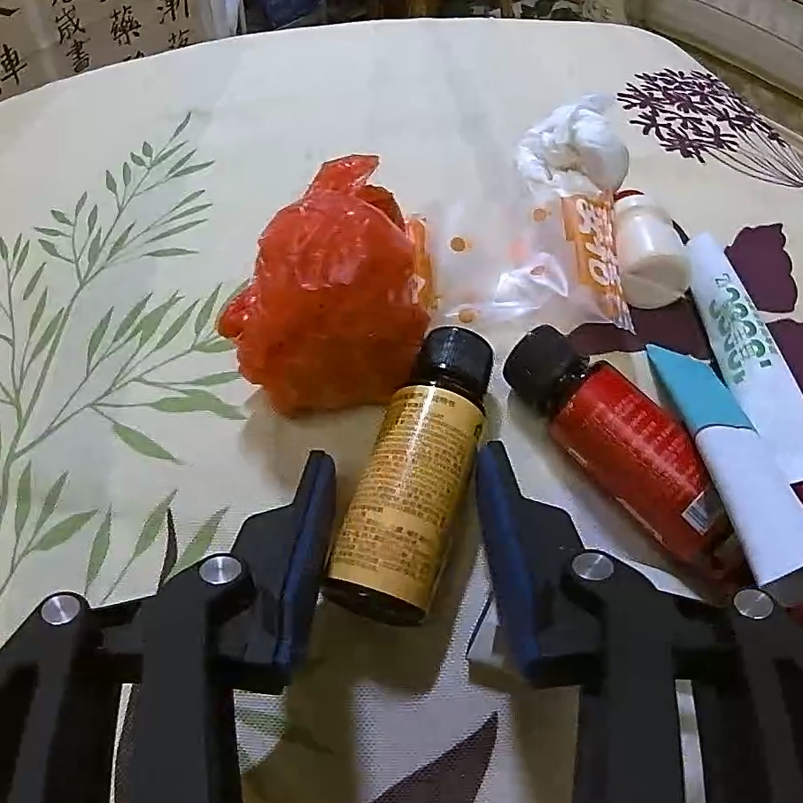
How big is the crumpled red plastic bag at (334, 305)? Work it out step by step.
Physical size ≈ 6.7 cm
Edge pixels: (281, 413), (390, 194)
Size in the image = sqrt((390 - 281)^2 + (413 - 194)^2) = 245 px
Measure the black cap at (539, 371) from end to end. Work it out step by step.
Physical size ≈ 2.0 cm
Edge pixels: (520, 399), (565, 336)
Size in the image = sqrt((565 - 520)^2 + (399 - 336)^2) = 77 px
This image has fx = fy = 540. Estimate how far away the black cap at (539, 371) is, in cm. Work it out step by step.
Distance = focal length * physical size / size in the image = 540 * 2.0 / 77 = 14.0 cm
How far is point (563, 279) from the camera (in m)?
0.147
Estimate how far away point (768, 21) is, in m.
0.988
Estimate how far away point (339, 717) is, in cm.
9.4
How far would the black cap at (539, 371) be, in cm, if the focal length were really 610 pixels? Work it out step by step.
Distance = focal length * physical size / size in the image = 610 * 2.0 / 77 = 15.8 cm
